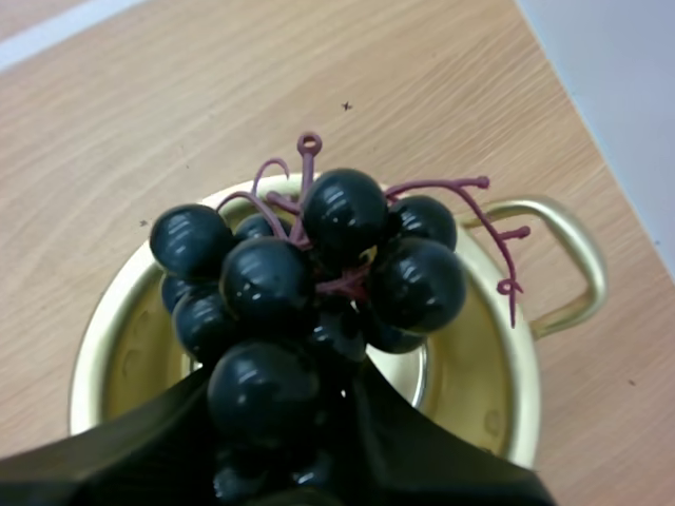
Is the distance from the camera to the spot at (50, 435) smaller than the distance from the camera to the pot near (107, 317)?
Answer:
No.
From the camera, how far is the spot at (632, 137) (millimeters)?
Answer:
The spot at (632, 137) sits about 234 mm away.
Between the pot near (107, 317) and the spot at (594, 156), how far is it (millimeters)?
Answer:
260 mm or so.
